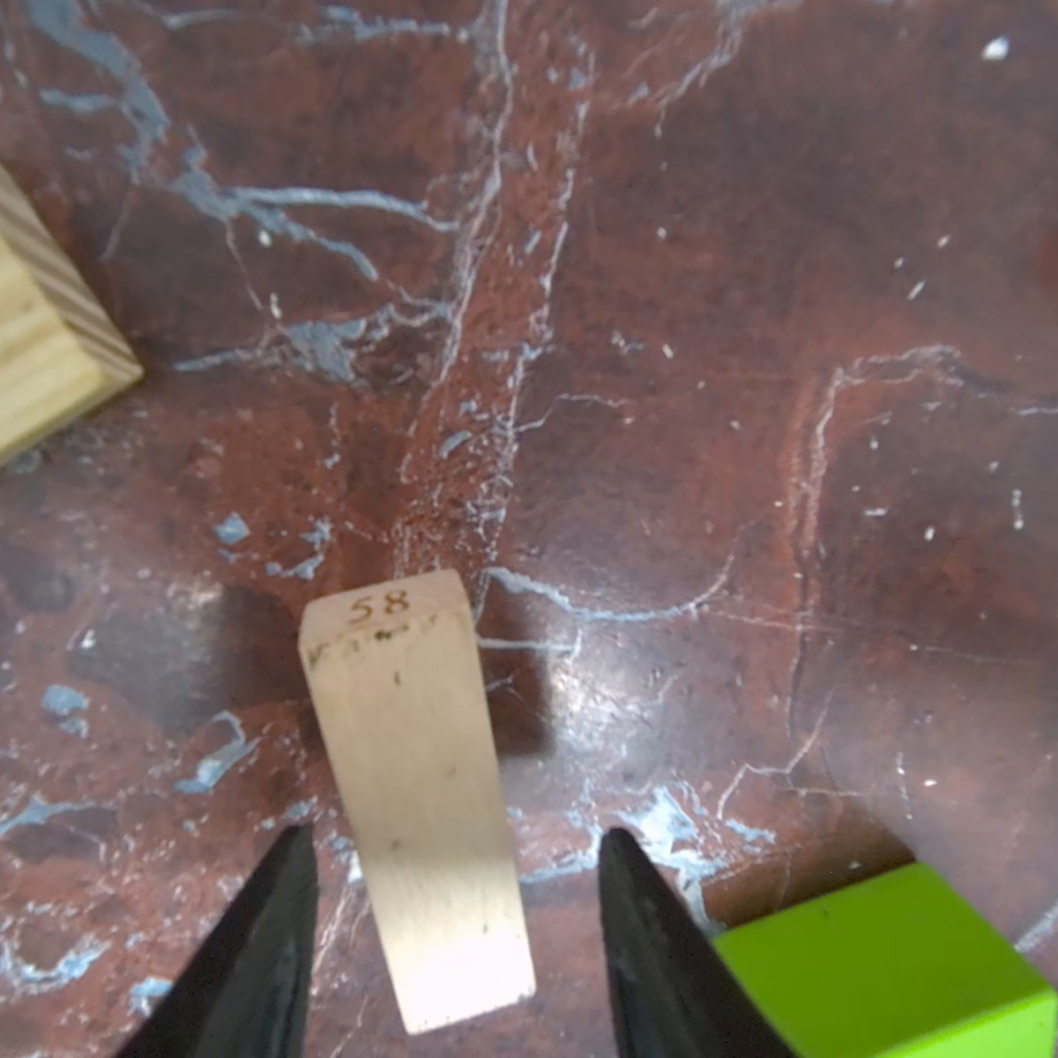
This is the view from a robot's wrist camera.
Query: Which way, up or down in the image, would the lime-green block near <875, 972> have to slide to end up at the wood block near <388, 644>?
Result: Up
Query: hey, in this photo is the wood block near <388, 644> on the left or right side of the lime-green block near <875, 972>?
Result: Left
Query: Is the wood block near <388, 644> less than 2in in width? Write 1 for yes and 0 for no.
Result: 1
